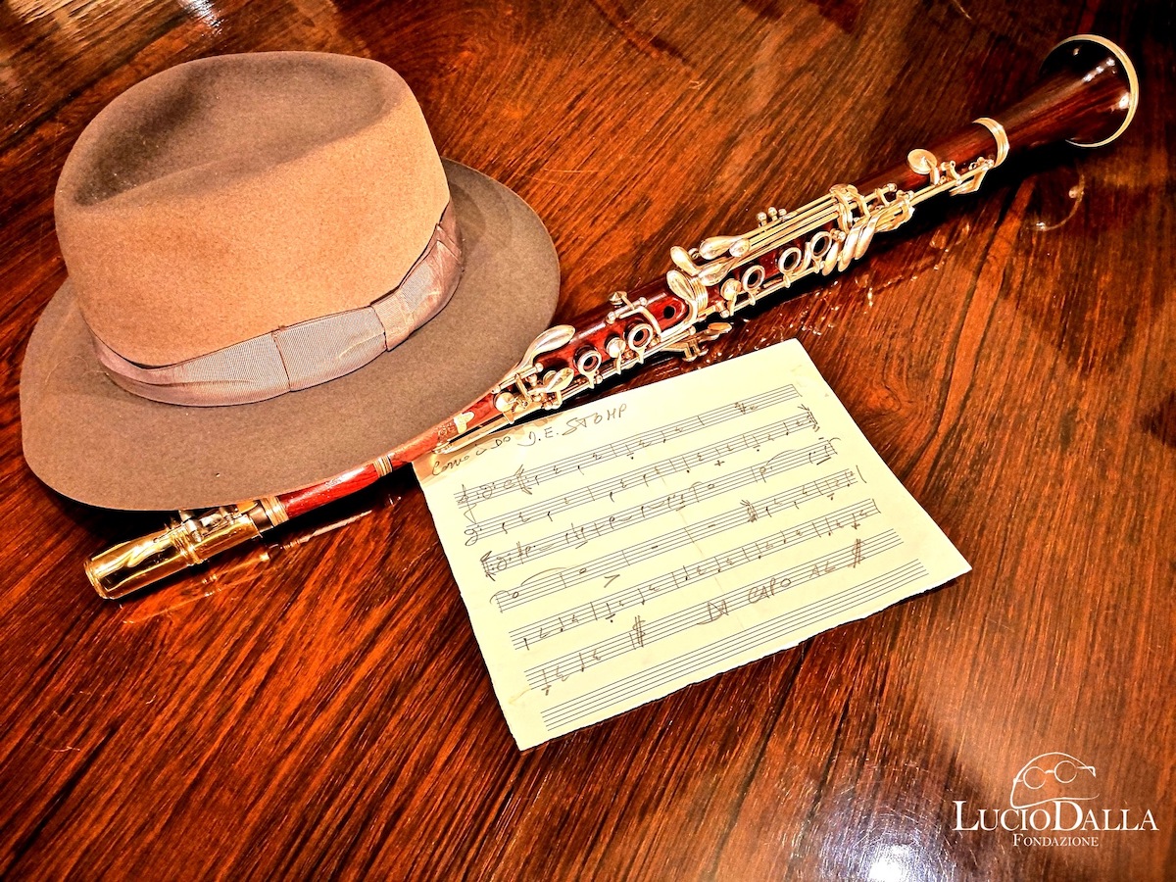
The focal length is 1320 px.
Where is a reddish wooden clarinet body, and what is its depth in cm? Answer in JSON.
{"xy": [708, 289], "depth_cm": 72.8}
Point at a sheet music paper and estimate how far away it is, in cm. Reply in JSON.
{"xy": [670, 537], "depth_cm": 66.8}
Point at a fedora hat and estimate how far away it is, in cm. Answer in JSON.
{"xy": [269, 287], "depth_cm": 61.9}
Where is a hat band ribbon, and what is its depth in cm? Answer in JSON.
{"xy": [302, 342], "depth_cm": 64.3}
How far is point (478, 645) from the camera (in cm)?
63.6
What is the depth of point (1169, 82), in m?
0.910
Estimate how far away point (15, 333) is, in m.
0.755
